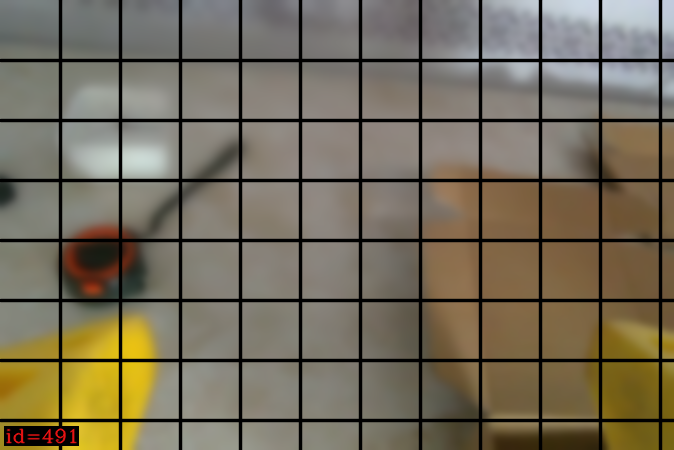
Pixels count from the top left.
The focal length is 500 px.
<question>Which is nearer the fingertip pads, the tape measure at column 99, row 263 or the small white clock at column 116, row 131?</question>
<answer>the tape measure</answer>
